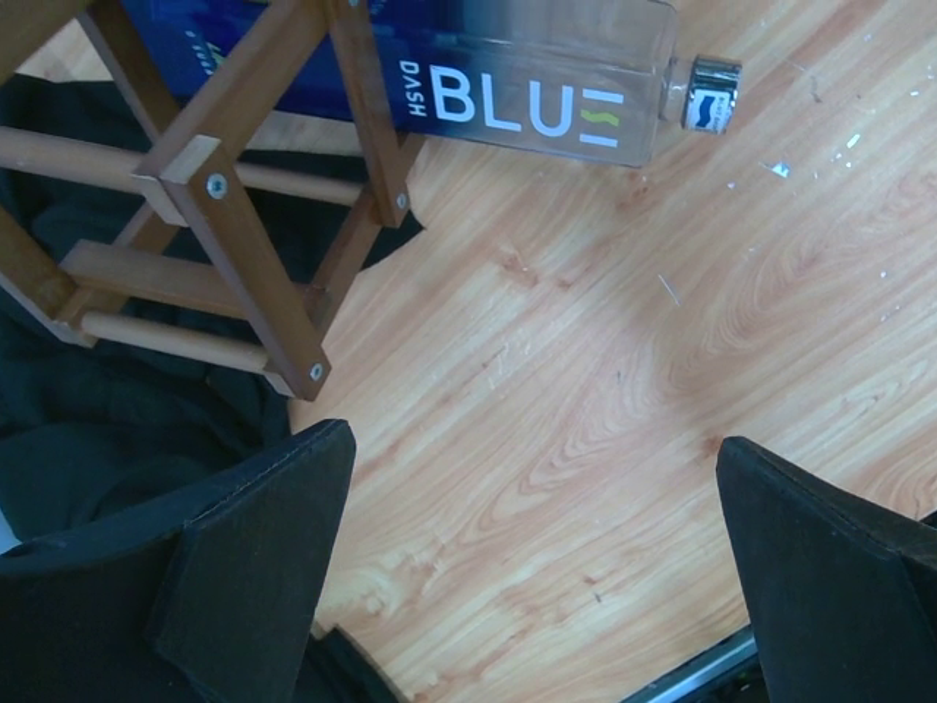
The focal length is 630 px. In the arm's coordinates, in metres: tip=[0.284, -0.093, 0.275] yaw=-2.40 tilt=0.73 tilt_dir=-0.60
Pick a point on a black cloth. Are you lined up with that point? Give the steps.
Black cloth: pixel (116, 421)
Where the gripper would land if it went straight down: (619, 319)
Error right in the picture ≈ -0.339 m
Error up in the picture ≈ -0.077 m
Picture right, in the arm's axes = (cos(yaw), sin(yaw)) = (cos(-2.40), sin(-2.40)) = (-0.737, -0.675)
Picture up, in the arm's axes = (-sin(yaw), cos(yaw)) = (0.675, -0.737)
Move = error right × picture right + error up × picture up = -0.339 × (-0.737, -0.675) + (-0.077) × (0.675, -0.737) = (0.198, 0.286) m
Target = tip + move = (0.284, -0.093) + (0.198, 0.286) = (0.482, 0.193) m
Length of the move = √(0.198² + 0.286²) = 0.348 m
Lined up (within 0.02 m)? 0.348 ≥ 0.02, so no
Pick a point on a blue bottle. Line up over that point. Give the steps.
Blue bottle: pixel (552, 76)
Where the gripper would land if it went straight down: (619, 319)
Error right in the picture ≈ -0.026 m
Error up in the picture ≈ 0.120 m
Picture right, in the arm's axes = (cos(yaw), sin(yaw)) = (cos(-2.40), sin(-2.40)) = (-0.737, -0.675)
Picture up, in the arm's axes = (-sin(yaw), cos(yaw)) = (0.675, -0.737)
Move = error right × picture right + error up × picture up = -0.026 × (-0.737, -0.675) + 0.120 × (0.675, -0.737) = (0.100, -0.071) m
Target = tip + move = (0.284, -0.093) + (0.100, -0.071) = (0.384, -0.164) m
Length of the move = √(0.100² + (-0.071)²) = 0.123 m
Lined up before moving (within 0.02 m)? 0.123 ≥ 0.02, so no
